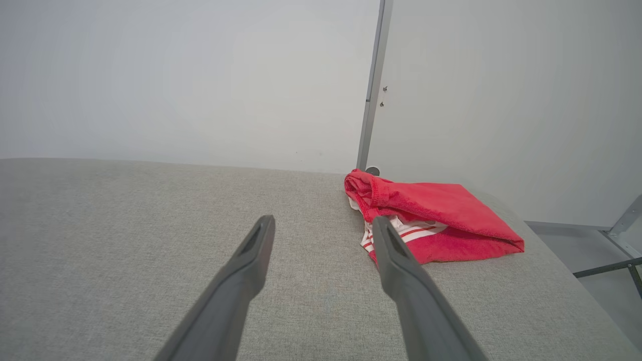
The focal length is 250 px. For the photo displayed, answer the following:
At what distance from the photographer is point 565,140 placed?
2.401ft

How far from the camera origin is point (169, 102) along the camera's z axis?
0.602 meters

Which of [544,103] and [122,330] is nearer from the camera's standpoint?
[122,330]

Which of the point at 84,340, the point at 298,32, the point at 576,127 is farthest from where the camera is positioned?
the point at 576,127

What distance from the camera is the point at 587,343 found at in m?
0.216

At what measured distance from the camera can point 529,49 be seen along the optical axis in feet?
1.980

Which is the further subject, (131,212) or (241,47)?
(241,47)

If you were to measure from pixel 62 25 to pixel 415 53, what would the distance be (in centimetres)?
81.4

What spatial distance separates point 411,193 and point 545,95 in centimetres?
68.7

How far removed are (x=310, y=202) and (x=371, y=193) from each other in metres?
0.102

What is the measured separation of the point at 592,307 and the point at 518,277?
7.7cm

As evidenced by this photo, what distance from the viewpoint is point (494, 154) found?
739 mm

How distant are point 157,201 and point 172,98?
381 millimetres

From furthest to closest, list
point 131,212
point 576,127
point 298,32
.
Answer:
point 576,127
point 298,32
point 131,212

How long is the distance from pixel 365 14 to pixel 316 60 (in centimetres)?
13.4

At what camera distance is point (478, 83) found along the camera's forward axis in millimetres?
638

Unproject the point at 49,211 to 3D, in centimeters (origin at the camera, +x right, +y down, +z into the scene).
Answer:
(-35.9, 1.7, 31.0)

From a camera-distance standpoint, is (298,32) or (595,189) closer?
(298,32)

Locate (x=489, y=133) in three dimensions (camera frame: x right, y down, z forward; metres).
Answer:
(0.486, -0.190, 0.705)

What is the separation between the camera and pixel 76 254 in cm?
25.5

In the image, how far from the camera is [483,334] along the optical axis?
0.719ft

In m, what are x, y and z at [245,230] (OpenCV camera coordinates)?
(-0.092, 0.039, 0.301)

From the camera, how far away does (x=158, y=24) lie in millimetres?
517
